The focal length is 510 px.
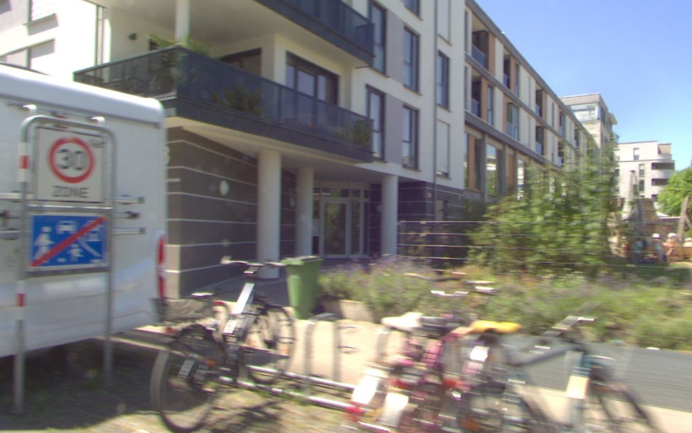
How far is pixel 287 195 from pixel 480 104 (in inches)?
616

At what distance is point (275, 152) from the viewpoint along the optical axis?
13.2m

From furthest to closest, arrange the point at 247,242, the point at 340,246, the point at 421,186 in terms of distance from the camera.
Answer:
the point at 340,246 → the point at 421,186 → the point at 247,242

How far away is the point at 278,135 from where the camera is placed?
1176cm

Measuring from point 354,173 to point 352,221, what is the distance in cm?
467

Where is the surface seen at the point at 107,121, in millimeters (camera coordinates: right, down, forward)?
(-2363, -910, 5241)

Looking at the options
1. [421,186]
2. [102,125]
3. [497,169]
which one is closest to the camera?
[102,125]

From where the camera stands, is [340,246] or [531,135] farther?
[531,135]

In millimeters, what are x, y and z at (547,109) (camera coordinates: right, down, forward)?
(16882, -8597, 41334)

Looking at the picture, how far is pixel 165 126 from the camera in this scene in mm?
5795

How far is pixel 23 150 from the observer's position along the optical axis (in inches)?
163

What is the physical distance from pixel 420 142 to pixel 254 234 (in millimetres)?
8045

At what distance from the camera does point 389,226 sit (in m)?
17.8

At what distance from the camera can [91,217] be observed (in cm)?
461

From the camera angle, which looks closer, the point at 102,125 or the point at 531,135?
the point at 102,125

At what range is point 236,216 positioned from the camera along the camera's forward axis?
520 inches

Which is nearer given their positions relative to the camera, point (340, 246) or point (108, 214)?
point (108, 214)

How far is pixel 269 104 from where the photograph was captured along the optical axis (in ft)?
42.9

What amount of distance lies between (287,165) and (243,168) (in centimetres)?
249

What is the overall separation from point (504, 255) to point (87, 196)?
244 inches

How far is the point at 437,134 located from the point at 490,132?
9.09 metres

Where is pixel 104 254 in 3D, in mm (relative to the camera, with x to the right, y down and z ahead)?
(-2141, 325, 4708)

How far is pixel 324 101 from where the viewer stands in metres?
13.2
